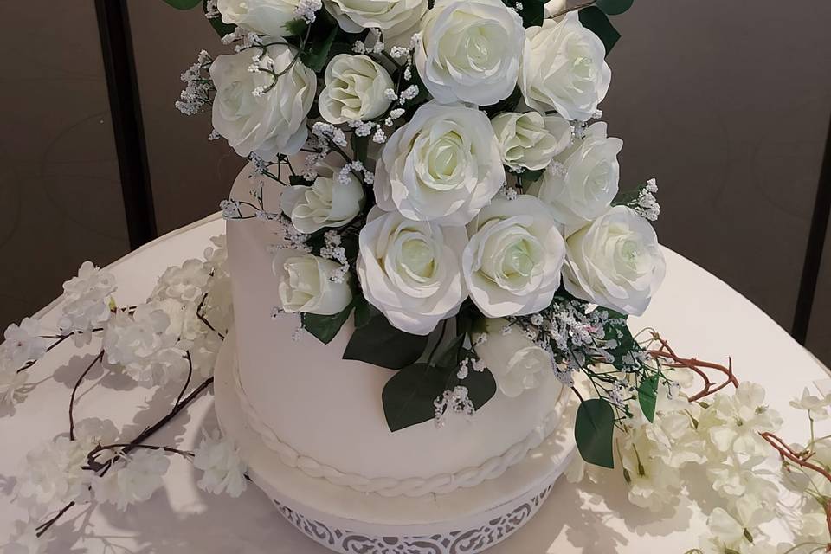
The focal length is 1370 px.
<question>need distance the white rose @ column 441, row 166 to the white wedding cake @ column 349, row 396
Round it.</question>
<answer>The distance is about 21 cm.</answer>
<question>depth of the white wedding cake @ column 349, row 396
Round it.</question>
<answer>The white wedding cake @ column 349, row 396 sits about 101 cm away.</answer>
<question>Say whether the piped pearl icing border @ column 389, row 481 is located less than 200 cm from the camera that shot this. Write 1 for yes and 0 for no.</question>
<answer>1</answer>
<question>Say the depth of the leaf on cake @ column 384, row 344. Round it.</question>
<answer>It's about 98 cm away.</answer>
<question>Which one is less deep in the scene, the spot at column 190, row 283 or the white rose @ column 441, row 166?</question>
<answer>I'd say the white rose @ column 441, row 166.</answer>
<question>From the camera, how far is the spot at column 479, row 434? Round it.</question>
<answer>104 cm or so.</answer>
